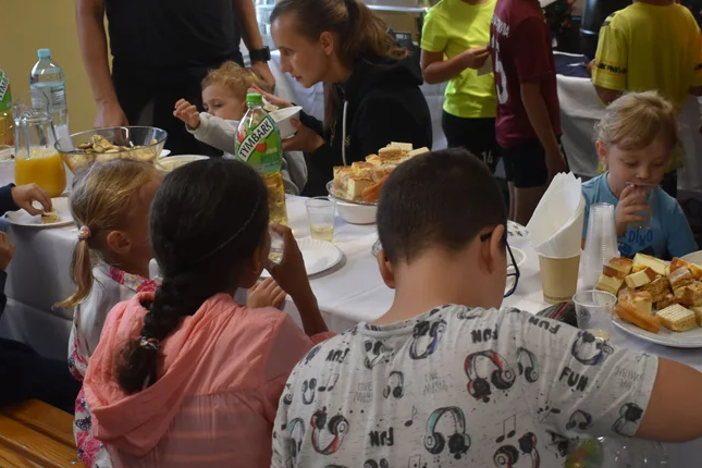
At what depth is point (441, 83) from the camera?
3699mm

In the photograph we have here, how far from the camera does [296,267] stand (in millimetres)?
1748

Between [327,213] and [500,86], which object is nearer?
[327,213]

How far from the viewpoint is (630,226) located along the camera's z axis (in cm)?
212

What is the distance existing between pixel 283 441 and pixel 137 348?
0.88ft

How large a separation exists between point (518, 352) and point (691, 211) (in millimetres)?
2893

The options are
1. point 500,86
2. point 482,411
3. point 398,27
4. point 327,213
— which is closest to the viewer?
point 482,411

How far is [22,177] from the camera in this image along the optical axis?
2.51m

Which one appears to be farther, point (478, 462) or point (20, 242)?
point (20, 242)

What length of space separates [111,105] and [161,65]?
0.76 ft

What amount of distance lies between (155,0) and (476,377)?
2.29 meters

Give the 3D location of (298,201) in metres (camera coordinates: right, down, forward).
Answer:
(-0.13, -0.08, 2.49)

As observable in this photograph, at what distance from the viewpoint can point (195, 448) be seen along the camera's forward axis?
4.71 ft

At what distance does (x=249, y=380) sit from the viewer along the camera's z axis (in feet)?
4.66

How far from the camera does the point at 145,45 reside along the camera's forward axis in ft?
10.3

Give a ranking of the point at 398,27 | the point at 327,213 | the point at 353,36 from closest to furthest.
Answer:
1. the point at 327,213
2. the point at 353,36
3. the point at 398,27

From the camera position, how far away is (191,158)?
8.36ft

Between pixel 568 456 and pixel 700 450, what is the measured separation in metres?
0.19

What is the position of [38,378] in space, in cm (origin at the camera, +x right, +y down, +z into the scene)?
(-70, 32, 229)

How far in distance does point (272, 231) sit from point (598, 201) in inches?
32.7

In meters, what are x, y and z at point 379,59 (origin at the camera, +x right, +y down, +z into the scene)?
(0.08, -0.46, 2.65)

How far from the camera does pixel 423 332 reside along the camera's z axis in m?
1.17
